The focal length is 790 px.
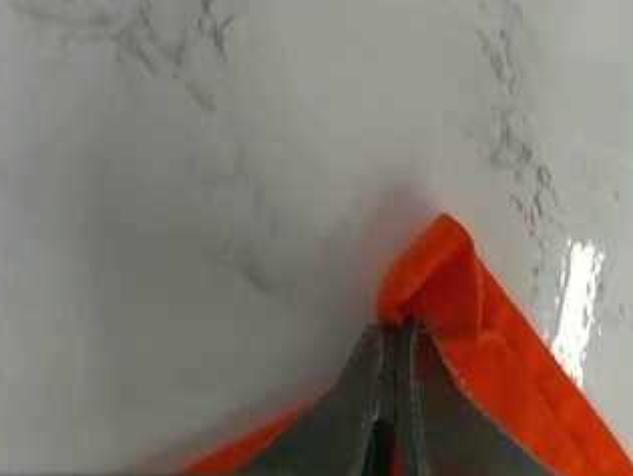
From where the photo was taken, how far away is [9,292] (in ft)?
0.44

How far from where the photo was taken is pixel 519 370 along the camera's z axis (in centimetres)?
16.0

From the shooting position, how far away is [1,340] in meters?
0.14

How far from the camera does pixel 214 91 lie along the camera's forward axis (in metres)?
0.14

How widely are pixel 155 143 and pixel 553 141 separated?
0.08 meters

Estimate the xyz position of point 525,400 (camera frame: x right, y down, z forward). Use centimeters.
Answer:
(4.4, 3.4, 16.2)

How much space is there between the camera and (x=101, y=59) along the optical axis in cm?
13.0

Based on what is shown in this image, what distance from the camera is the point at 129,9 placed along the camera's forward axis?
0.426 feet

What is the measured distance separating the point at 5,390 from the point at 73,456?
1.7 cm

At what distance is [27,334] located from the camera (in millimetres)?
136

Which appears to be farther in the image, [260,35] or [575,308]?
[575,308]

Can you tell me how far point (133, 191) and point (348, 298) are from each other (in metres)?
0.04

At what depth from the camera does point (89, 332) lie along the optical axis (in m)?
0.14

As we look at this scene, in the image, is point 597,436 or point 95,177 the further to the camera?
point 597,436

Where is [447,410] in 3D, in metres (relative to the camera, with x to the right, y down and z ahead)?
(0.016, 0.021, 0.097)

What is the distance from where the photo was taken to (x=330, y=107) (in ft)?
0.47

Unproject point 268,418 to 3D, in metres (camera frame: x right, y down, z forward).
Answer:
(-0.009, 0.034, 0.151)

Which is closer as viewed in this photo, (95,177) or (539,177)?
(95,177)

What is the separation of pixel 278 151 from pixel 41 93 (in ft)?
0.13

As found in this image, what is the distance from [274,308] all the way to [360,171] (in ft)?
0.10

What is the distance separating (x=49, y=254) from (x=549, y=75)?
0.321 feet
